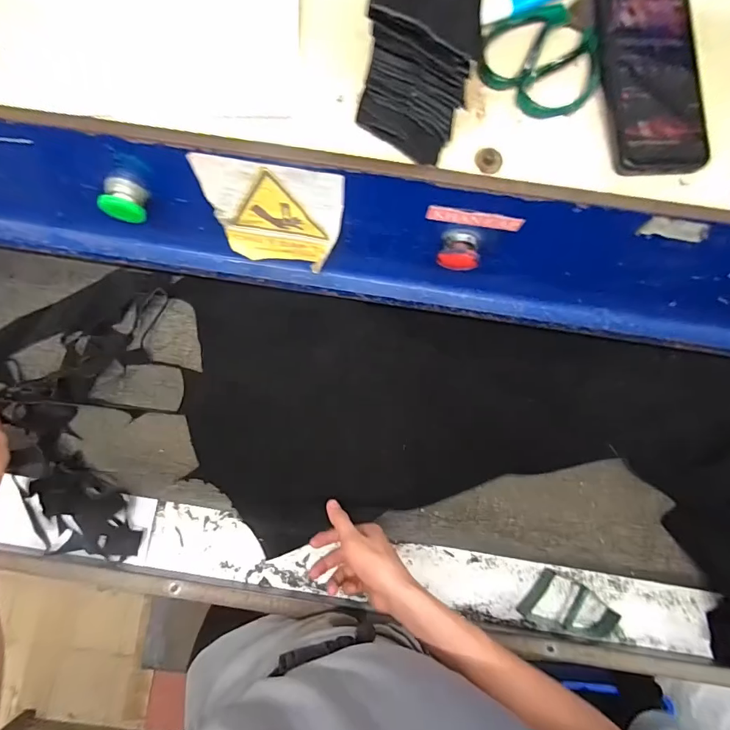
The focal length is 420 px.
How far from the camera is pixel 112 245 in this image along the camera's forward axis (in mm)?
512

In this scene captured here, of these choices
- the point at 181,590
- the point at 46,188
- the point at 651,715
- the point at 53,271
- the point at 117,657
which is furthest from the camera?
the point at 117,657

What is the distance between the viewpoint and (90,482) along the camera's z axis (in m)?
0.536

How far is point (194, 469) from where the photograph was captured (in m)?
0.556

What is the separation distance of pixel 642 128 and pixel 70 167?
492 millimetres

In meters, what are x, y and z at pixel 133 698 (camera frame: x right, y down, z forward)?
(-0.753, 1.085, 1.276)

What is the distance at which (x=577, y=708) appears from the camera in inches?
14.60

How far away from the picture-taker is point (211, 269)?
522 millimetres

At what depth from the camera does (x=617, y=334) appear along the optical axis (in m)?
0.524

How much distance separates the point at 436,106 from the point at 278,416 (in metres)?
0.393

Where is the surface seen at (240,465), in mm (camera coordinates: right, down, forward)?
(-168, 136, 547)

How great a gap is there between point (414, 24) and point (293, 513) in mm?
508

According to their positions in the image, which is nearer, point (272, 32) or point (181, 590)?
point (272, 32)

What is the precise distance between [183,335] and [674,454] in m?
0.717

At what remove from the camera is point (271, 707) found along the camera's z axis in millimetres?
322

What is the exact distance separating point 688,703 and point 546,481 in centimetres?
128.4

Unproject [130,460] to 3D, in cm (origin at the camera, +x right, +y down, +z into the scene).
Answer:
(-32.3, 13.3, 55.4)

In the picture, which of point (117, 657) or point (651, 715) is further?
point (117, 657)

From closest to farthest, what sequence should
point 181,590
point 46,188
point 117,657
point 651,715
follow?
1. point 651,715
2. point 46,188
3. point 181,590
4. point 117,657

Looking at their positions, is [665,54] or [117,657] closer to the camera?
[665,54]

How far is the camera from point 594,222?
0.363m

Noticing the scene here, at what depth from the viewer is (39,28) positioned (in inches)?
14.23

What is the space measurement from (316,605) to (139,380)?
0.397m
